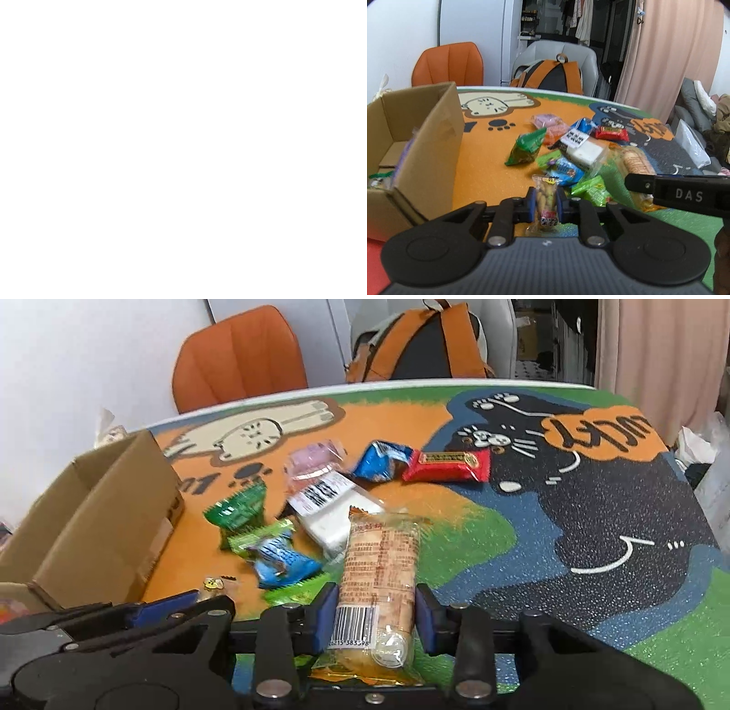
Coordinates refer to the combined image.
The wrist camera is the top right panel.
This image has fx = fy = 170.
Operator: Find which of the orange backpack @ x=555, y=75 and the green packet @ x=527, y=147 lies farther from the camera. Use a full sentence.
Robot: Between the orange backpack @ x=555, y=75 and the green packet @ x=527, y=147, the object deeper in the scene is the orange backpack.
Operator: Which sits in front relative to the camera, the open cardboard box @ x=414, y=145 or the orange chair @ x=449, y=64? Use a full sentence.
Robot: In the comparison between the open cardboard box @ x=414, y=145 and the orange chair @ x=449, y=64, the closer to the camera is the open cardboard box.
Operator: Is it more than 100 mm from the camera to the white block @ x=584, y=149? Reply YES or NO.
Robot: YES
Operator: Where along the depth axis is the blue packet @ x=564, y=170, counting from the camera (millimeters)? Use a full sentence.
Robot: From the lens, the blue packet @ x=564, y=170 is about 208 mm away.
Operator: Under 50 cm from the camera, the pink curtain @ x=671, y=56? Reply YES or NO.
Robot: NO
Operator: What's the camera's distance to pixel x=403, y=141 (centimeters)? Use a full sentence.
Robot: The camera sees pixel x=403, y=141 at a depth of 23 cm.
